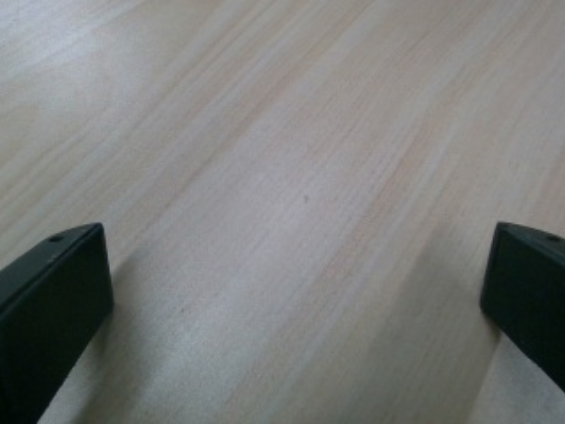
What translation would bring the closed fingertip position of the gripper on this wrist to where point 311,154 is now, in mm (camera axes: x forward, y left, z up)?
(6, -7, 25)

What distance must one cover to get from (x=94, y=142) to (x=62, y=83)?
3.0 centimetres

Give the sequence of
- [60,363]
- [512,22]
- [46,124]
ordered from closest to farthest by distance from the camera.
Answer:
[60,363]
[46,124]
[512,22]

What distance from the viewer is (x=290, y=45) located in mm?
141

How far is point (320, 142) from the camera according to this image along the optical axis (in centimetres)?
12.2

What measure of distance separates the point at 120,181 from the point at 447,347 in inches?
3.91

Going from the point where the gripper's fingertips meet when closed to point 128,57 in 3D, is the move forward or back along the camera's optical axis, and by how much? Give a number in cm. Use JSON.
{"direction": "forward", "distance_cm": 2.1}

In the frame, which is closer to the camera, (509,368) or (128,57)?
(509,368)

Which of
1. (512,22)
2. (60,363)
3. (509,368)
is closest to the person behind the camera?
(60,363)

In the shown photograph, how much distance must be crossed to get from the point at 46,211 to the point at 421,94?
0.124m

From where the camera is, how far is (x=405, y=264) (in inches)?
4.11

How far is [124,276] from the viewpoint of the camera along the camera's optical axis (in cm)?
9.9

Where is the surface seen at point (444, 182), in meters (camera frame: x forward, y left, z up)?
(0.117, -0.048, 0.009)

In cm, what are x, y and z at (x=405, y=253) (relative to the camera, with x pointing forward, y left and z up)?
(10.6, -3.3, -1.1)

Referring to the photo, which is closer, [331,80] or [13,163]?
[13,163]

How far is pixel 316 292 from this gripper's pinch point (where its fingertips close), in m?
0.020

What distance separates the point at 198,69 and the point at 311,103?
42 millimetres

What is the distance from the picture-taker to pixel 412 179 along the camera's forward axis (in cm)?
11.7

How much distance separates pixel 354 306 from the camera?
0.322ft

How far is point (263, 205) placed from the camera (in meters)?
0.111

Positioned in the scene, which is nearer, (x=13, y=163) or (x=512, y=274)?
(x=512, y=274)

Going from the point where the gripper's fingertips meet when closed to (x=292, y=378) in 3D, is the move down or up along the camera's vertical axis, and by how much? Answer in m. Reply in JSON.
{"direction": "down", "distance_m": 0.032}

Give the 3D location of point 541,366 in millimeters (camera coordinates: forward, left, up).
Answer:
(75, -49, -29)

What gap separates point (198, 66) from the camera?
134 millimetres

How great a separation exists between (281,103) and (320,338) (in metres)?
0.076

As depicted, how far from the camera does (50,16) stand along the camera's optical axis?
0.143m

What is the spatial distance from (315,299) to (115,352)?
0.167ft
